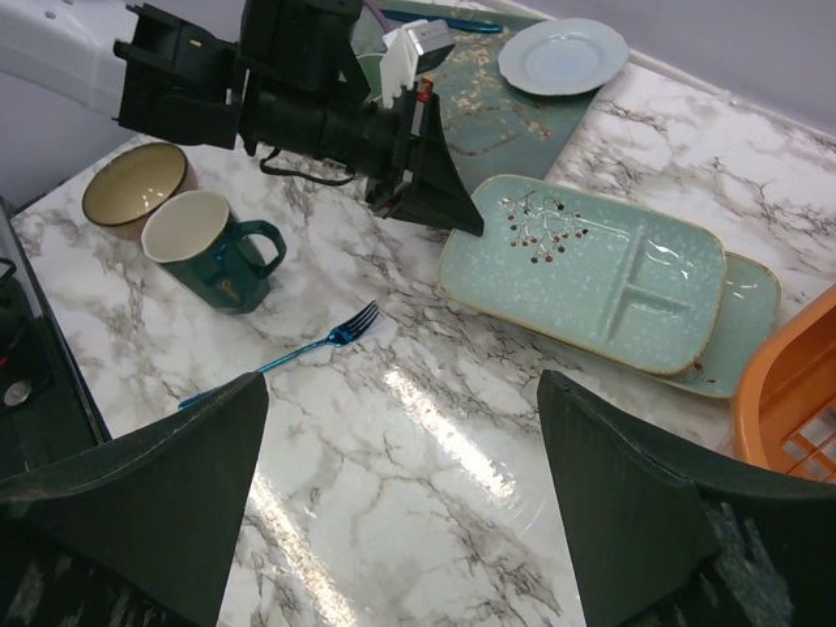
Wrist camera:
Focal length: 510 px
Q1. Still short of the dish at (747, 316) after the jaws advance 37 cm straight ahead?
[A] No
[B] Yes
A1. [A] No

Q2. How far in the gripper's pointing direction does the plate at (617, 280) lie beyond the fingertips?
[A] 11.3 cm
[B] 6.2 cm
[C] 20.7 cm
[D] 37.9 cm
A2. [C] 20.7 cm

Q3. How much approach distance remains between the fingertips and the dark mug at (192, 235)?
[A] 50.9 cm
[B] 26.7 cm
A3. [B] 26.7 cm

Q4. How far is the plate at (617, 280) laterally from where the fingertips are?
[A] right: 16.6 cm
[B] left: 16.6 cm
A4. [A] right: 16.6 cm

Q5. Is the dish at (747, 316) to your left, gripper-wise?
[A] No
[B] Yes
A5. [A] No

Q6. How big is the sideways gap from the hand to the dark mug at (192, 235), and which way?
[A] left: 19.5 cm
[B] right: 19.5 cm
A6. [A] left: 19.5 cm

